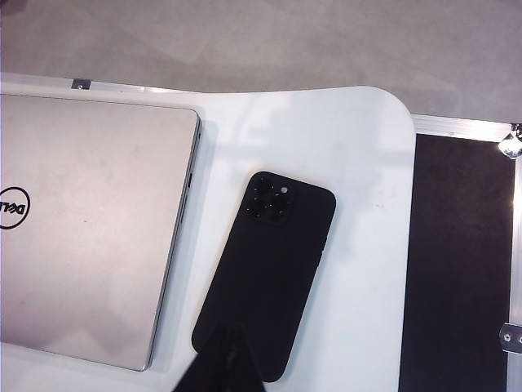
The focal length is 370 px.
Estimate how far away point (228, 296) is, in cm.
30.0
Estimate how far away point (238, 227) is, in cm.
31.7
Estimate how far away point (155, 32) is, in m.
1.23
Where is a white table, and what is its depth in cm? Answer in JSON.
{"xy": [359, 162], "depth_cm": 33.0}
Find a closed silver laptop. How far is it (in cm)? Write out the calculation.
Pixel: (90, 229)
Edges: (79, 358), (101, 102)
Apparent span = sqrt((101 - 79)^2 + (358 - 102)^2) = 257 px
Real span: about 22.9 cm
Depth = focal length * real span / apparent span = 370 * 22.9 / 257 = 33.0 cm
